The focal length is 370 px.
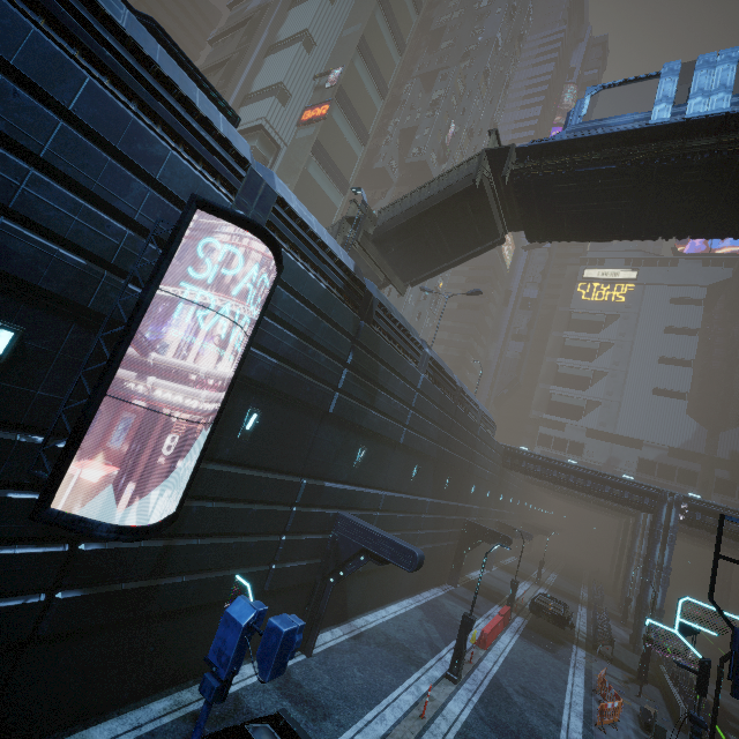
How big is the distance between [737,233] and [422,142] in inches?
1570

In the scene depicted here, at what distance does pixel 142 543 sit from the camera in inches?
328

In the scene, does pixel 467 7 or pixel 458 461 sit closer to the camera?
pixel 458 461

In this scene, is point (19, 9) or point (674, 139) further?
point (674, 139)

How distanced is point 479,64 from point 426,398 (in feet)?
178

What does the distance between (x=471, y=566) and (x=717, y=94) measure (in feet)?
116

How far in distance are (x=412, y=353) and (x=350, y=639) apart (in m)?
12.7

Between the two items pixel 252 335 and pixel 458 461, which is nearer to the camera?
pixel 252 335

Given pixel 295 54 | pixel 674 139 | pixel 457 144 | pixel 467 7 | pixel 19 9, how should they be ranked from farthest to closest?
1. pixel 467 7
2. pixel 457 144
3. pixel 295 54
4. pixel 674 139
5. pixel 19 9

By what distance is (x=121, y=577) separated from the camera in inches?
316

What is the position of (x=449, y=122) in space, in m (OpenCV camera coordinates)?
(10.47, -32.17, 48.22)

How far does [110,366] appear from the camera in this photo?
678 cm

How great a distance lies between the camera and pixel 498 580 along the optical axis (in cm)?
3491

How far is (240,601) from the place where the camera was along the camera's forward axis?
4.84 m

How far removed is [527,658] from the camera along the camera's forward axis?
773 inches

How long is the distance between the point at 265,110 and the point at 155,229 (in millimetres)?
30629

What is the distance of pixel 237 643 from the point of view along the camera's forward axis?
4508 mm

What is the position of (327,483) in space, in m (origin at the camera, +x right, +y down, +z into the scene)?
(-1.56, 4.20, 13.65)

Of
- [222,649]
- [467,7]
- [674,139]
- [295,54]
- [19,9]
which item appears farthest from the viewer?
[467,7]

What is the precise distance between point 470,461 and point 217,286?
24.3 m

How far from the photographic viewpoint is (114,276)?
701 centimetres

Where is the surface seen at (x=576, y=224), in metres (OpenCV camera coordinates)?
(9.48, -6.63, 16.91)

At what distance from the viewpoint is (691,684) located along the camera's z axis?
2173cm
